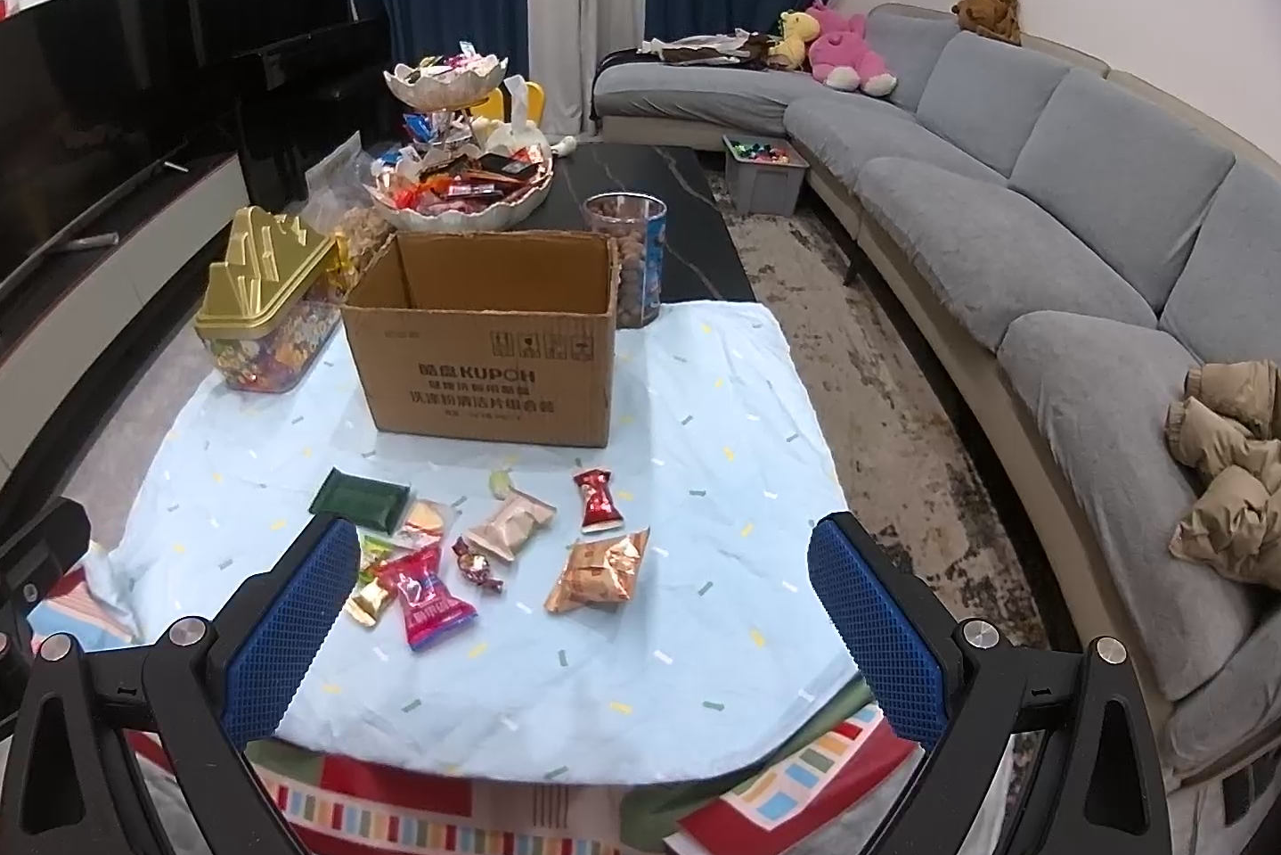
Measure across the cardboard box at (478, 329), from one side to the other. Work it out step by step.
Real size ≈ 20.7 cm
Edges: (473, 439), (483, 233)
Size in the image = √((483 - 473)² + (439 - 233)²) = 206 px
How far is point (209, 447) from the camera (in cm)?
50.0
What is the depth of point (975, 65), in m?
1.44
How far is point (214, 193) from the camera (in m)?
1.47
